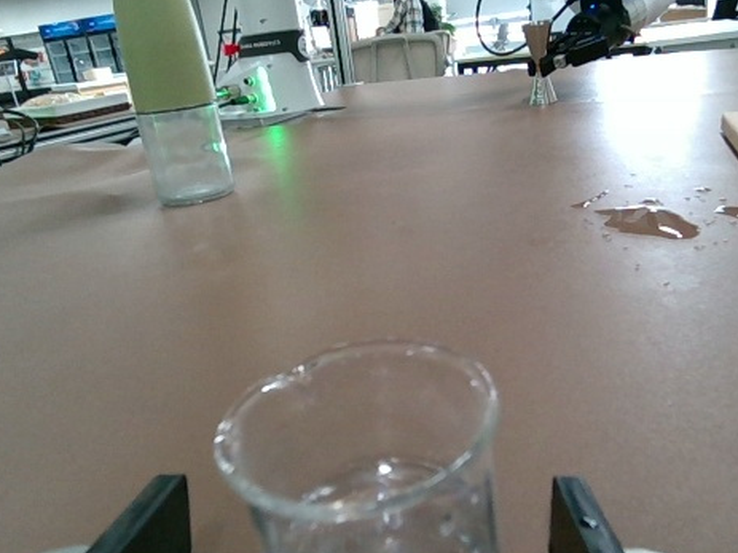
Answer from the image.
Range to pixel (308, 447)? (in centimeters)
Roughly 19.4cm.
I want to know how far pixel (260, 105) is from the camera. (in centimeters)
Somewhere near 110.1cm.
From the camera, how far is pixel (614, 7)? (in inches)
33.6in or so.
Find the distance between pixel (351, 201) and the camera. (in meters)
The camera is 0.500m from pixel (351, 201).
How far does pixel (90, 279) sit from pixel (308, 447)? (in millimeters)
About 264mm.
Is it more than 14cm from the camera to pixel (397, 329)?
yes
